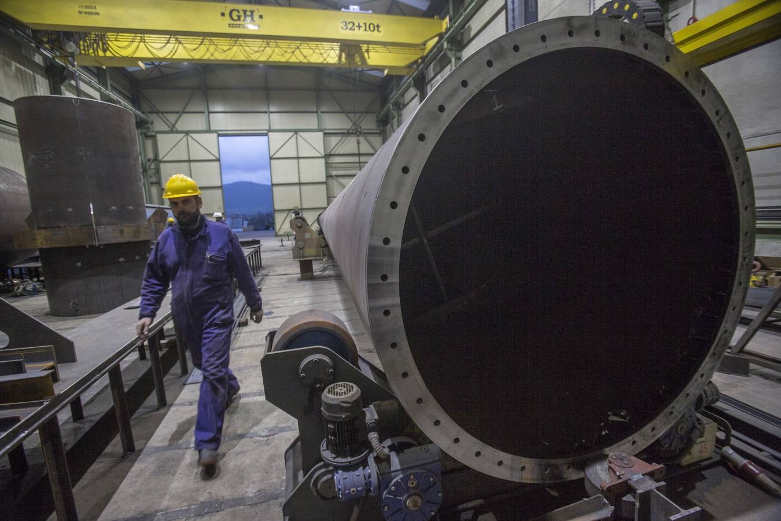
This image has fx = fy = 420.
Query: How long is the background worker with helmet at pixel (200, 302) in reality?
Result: roughly 2.03 meters
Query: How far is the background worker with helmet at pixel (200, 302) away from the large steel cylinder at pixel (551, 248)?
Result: roughly 2.34 meters
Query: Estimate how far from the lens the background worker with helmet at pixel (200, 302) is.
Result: roughly 2.95 meters
